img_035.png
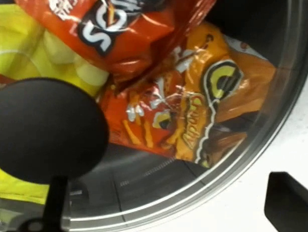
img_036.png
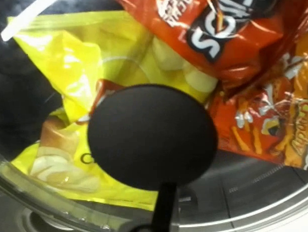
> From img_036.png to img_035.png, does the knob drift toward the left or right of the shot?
left
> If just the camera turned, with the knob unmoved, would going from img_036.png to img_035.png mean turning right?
yes
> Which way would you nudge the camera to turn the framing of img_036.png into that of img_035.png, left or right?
right
